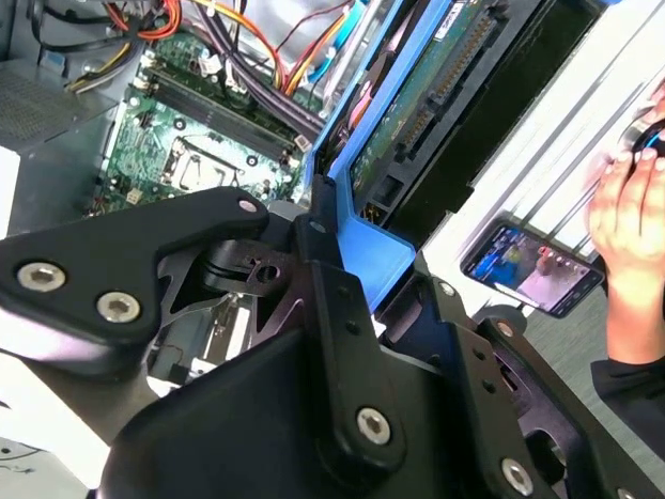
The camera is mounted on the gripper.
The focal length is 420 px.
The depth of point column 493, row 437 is 0.07 m.
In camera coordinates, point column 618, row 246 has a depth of 0.45 m.
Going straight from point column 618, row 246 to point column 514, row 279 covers 0.11 m.
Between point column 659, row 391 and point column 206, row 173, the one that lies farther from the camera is point column 659, row 391.
